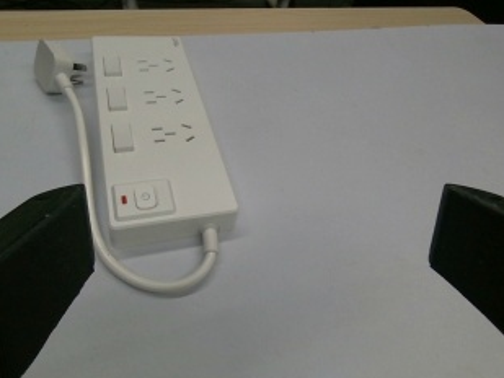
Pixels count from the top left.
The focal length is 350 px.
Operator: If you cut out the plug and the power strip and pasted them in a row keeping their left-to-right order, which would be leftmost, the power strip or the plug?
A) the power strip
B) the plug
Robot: B) the plug
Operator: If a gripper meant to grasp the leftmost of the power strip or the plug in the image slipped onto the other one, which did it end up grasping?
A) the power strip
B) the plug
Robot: A) the power strip
